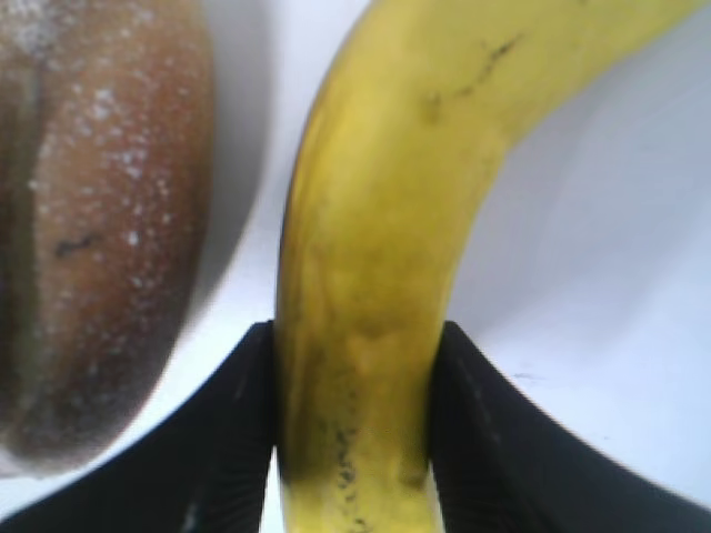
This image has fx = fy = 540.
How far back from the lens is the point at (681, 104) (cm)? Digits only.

12.0

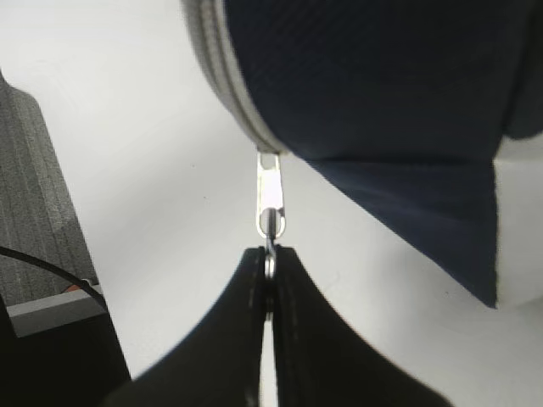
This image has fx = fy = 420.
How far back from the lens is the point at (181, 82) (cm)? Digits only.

29.2

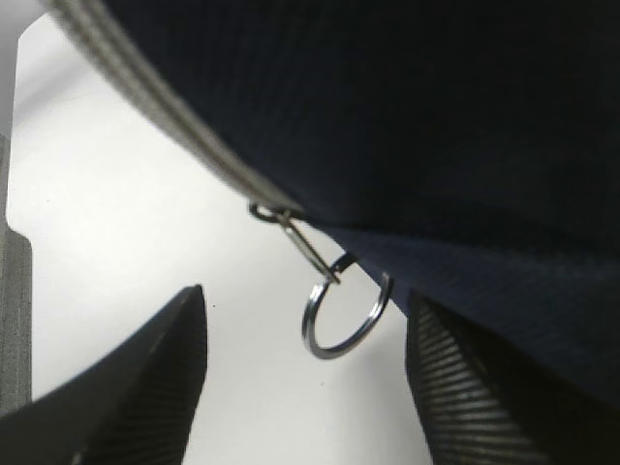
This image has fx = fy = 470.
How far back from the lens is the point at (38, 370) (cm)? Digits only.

24.7

